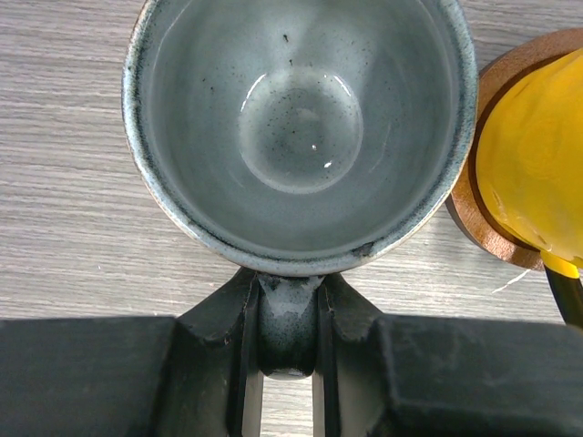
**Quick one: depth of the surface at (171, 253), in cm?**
Somewhere near 18.0 centimeters.

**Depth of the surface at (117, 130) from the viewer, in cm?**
17.0 centimeters, roughly.

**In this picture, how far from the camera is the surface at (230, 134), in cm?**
13.3 centimeters.

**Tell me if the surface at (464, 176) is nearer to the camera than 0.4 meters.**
yes

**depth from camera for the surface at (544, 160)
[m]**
Roughly 0.111 meters from the viewpoint.

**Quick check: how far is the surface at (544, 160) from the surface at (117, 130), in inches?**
My estimate is 6.9 inches.

